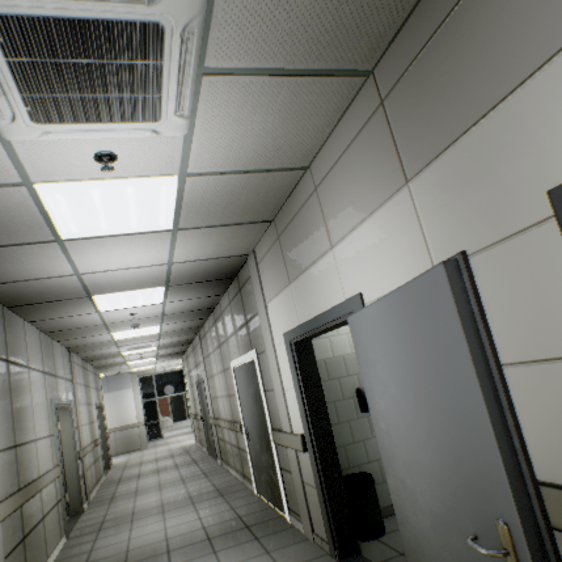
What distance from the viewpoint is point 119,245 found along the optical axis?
13.1ft

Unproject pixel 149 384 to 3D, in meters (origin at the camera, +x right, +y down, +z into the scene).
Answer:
(-6.77, 5.36, 20.99)

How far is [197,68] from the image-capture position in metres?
2.07

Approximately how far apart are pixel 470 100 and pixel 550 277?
0.81 meters

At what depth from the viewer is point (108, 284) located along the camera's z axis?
5.11 meters

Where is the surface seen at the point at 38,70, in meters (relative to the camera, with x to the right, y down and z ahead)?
(-1.05, -0.90, 1.81)

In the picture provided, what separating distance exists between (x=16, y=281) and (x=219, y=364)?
4.73 meters

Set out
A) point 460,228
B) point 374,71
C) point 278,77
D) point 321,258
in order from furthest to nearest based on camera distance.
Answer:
point 321,258
point 374,71
point 278,77
point 460,228

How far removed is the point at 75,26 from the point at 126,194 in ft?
5.01

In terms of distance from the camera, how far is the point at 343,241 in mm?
3003

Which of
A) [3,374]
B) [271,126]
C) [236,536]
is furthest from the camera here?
[236,536]

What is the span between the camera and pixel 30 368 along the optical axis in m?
5.79

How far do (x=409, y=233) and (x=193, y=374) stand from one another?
39.2 feet

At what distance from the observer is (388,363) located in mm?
2315

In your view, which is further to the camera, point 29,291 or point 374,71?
point 29,291

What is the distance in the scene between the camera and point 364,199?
2690mm

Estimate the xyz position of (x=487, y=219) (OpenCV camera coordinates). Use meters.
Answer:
(0.87, -0.25, 1.83)

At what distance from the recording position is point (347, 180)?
9.36ft

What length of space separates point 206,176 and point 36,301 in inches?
134

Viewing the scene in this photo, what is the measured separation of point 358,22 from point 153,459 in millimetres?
14226

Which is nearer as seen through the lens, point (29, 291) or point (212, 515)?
point (29, 291)

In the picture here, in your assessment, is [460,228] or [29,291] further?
[29,291]

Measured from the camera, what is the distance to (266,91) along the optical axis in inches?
93.5
